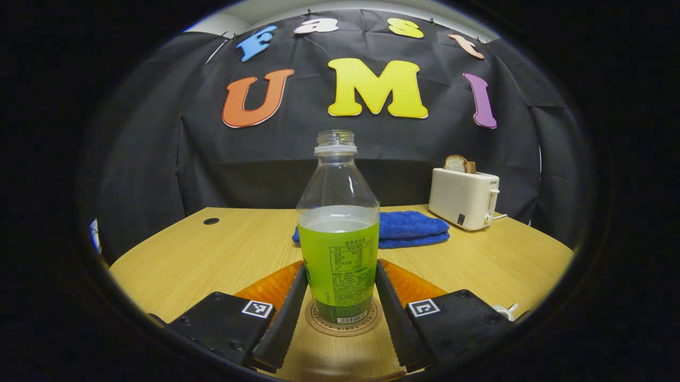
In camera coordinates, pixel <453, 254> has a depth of 9.5 inches.
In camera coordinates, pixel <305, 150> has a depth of 19.3 inches.
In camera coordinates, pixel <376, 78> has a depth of 17.2 inches.
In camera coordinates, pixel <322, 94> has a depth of 18.1 inches.
